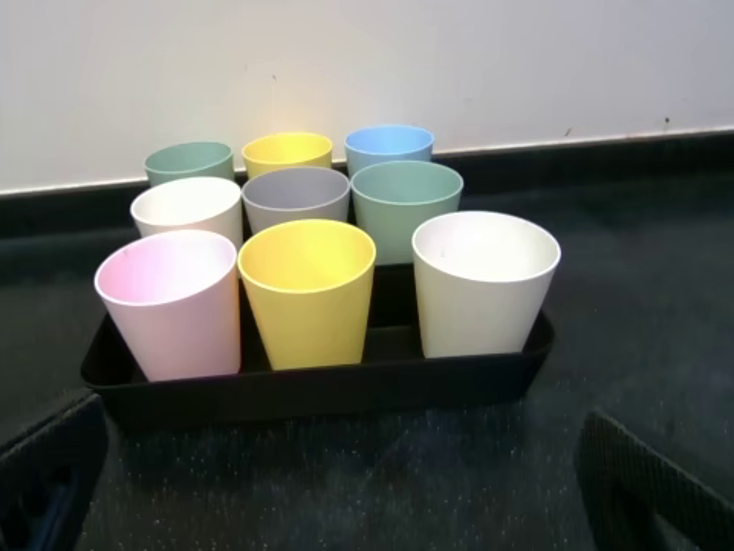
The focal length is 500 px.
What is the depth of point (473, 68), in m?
0.490
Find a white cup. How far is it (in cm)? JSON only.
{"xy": [487, 254], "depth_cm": 32.8}
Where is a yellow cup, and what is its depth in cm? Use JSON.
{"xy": [306, 260], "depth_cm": 32.8}
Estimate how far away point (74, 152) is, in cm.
51.4
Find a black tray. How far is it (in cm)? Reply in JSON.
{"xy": [398, 381], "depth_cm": 28.9}
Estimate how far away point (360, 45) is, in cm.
47.5
